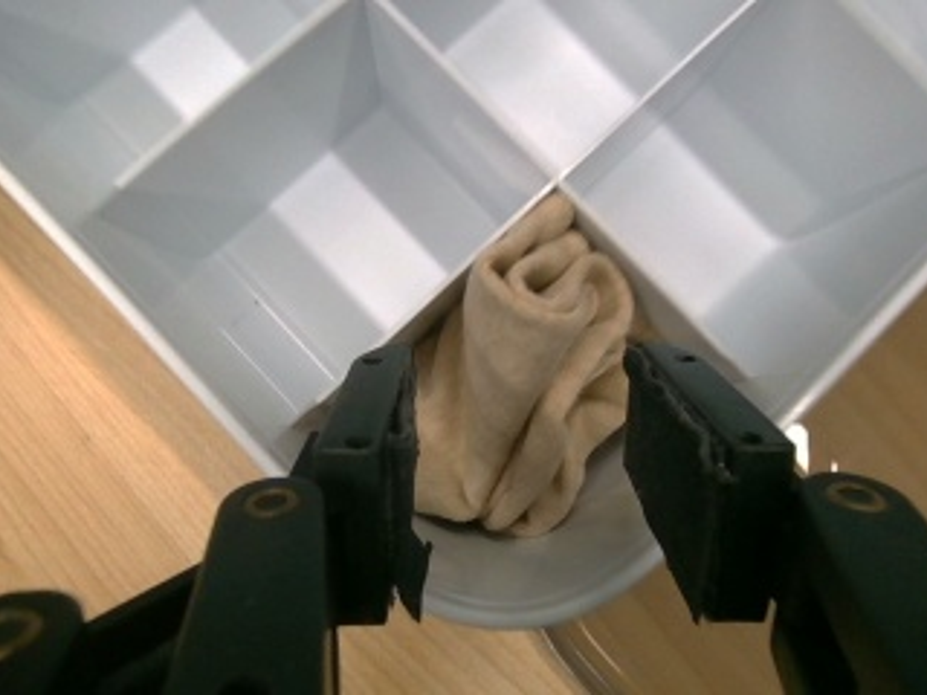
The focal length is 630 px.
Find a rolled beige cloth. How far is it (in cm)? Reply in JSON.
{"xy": [528, 377], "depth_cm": 12.6}
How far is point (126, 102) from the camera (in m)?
0.186
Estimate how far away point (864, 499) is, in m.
0.063
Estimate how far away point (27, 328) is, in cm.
18.3
